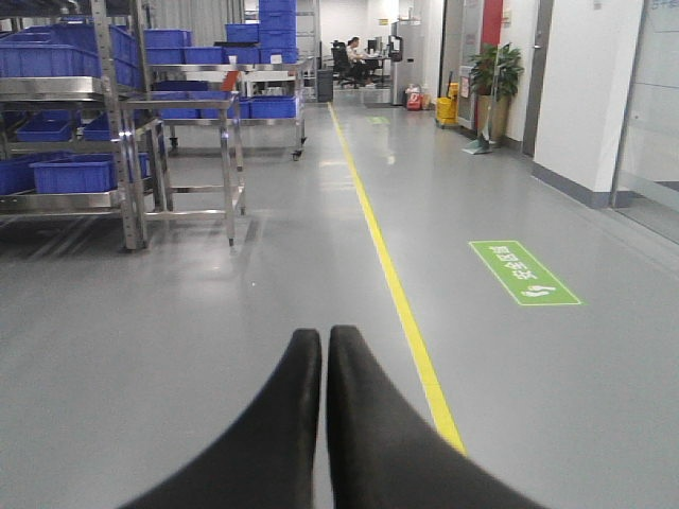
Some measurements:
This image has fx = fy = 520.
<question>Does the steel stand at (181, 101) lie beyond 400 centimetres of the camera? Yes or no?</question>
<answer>No.</answer>
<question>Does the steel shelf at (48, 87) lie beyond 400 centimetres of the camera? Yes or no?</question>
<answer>No.</answer>
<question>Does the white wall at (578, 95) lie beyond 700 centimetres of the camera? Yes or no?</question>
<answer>No.</answer>
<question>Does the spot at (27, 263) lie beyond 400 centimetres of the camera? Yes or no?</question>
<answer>No.</answer>
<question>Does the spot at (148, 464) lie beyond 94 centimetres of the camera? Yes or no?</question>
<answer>Yes.</answer>
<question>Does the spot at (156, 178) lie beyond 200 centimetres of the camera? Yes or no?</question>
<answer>Yes.</answer>
